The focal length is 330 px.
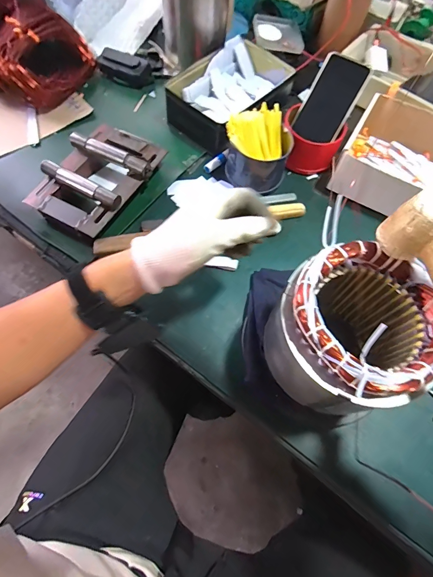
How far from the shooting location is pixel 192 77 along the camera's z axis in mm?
605

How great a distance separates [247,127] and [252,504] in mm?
1070

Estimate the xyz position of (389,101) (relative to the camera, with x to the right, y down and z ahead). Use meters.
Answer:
(0.304, -0.329, 0.573)

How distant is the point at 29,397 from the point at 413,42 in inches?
55.87

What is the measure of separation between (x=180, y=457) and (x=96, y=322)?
2.977 ft

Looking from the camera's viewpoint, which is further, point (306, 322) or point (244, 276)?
point (244, 276)

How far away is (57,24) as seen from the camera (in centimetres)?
60.0

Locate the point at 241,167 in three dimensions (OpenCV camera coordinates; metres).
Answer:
(0.040, -0.195, 0.526)

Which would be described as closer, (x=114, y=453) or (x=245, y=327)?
(x=245, y=327)

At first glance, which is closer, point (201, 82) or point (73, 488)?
point (73, 488)

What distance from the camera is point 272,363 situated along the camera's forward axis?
38.2 centimetres

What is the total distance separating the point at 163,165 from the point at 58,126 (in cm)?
21.9

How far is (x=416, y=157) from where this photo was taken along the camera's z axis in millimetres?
598

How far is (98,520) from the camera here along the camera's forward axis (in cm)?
46.4

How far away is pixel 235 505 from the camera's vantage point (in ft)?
3.372

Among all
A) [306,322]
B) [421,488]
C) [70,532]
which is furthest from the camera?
[70,532]

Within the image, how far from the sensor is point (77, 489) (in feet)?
1.541

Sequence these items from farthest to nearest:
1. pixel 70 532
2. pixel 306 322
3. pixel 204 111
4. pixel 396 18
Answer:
pixel 396 18 > pixel 204 111 > pixel 70 532 > pixel 306 322

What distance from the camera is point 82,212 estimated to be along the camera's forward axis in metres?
0.485

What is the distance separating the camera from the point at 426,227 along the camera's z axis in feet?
0.852

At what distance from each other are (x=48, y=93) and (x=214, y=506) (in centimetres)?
116.2

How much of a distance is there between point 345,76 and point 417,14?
0.336m

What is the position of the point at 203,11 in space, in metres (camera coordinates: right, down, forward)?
(-0.023, -0.507, 0.598)
